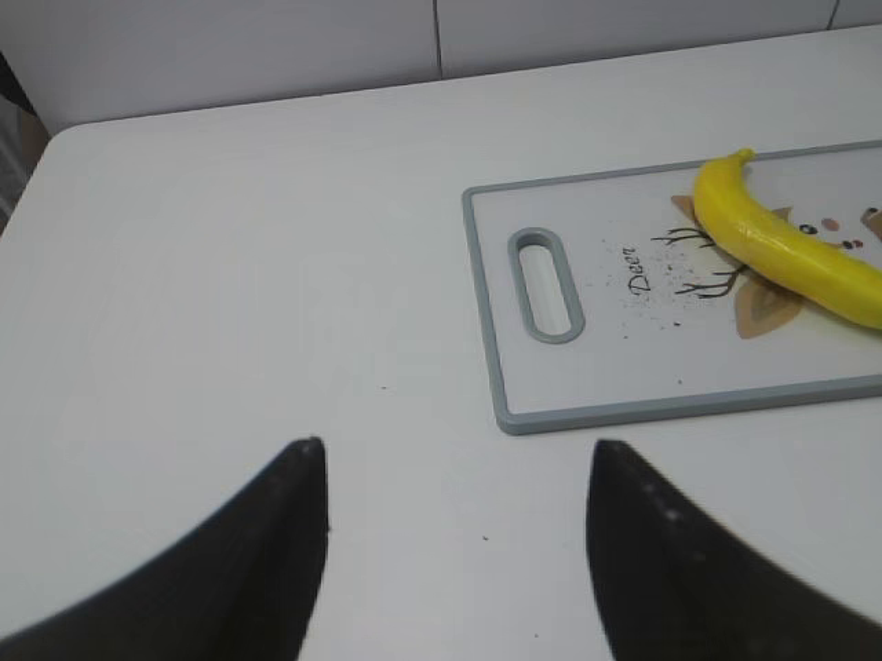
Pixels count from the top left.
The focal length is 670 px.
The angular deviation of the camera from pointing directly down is 40 deg.
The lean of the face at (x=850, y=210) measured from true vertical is 89 deg.
